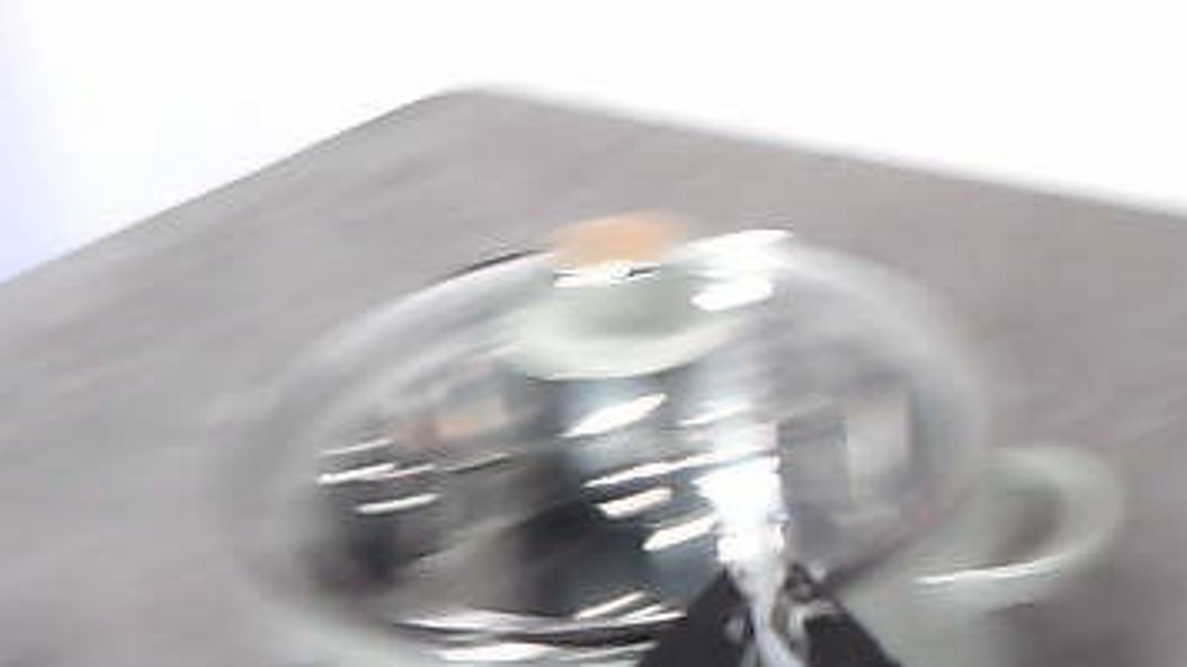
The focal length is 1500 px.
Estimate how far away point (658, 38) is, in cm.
106.1
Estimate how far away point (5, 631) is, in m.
0.620
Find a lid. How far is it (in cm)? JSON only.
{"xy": [528, 455], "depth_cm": 54.8}
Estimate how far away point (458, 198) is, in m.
0.968
